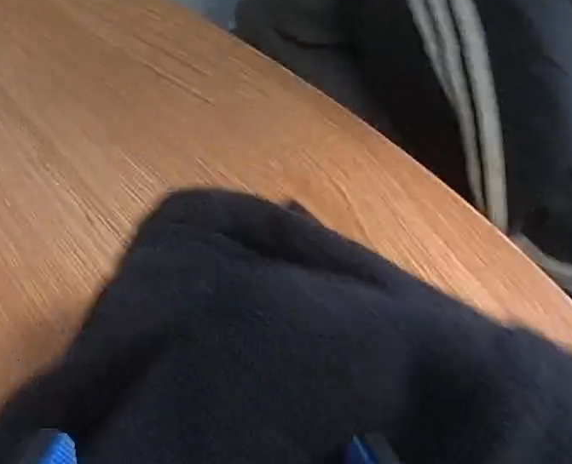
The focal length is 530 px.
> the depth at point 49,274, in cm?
23.4cm or so.
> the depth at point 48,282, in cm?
Maybe 23.2cm.
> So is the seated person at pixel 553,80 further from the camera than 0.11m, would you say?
yes
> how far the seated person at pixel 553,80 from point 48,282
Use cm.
It's about 27.9cm.
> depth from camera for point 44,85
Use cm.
The depth is 29.9cm.
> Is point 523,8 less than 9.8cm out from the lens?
no
